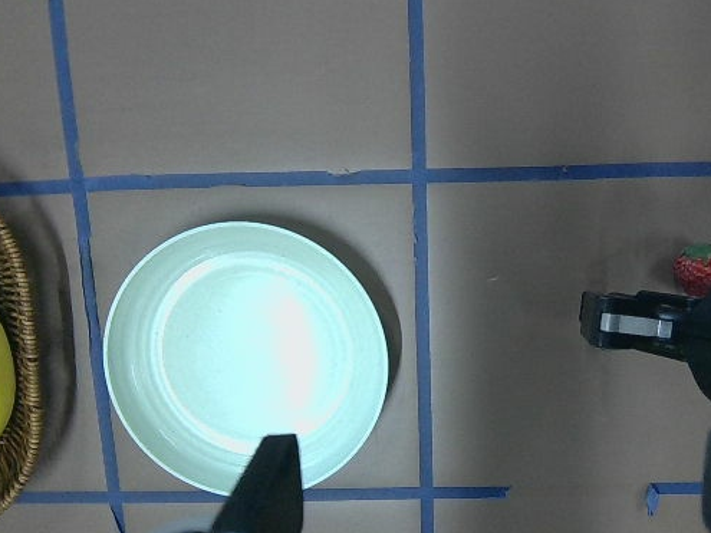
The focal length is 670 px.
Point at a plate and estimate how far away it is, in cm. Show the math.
Location: (244, 335)
Edge pixels: (105, 368), (386, 343)
Span in the image = sqrt((386 - 105)^2 + (368 - 343)^2) = 282 px
True span: about 19.5 cm
Depth = focal length * true span / span in the image = 670 * 19.5 / 282 = 46.3 cm
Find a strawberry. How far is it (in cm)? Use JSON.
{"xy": [697, 266], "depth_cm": 44.3}
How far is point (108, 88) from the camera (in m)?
0.450
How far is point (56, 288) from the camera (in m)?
0.477
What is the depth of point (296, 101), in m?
0.451
